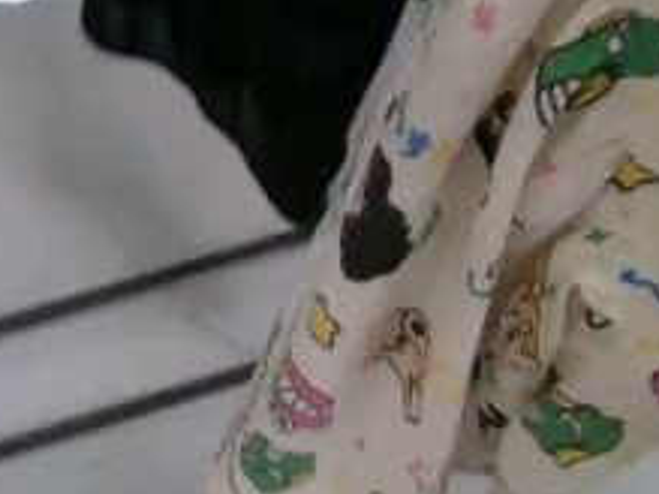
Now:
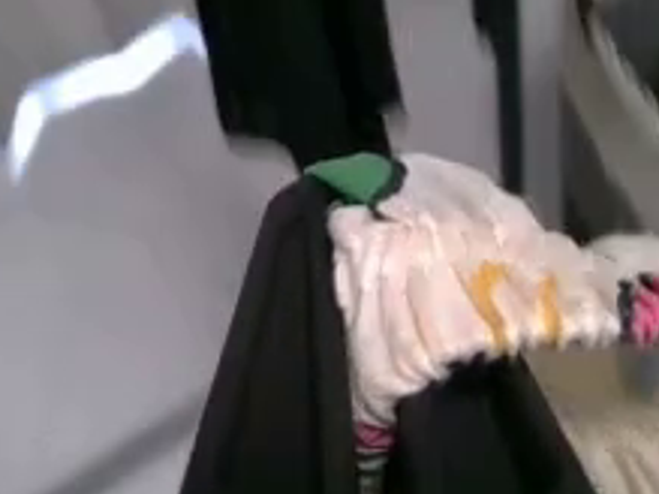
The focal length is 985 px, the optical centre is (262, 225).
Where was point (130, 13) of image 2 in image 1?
out of view
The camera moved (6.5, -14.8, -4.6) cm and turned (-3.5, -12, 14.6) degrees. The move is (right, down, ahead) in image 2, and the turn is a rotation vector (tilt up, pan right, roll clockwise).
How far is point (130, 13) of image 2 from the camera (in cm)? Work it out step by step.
In image 1: out of view, so can't triangulate
Depth by eye ≈ 158.0 cm
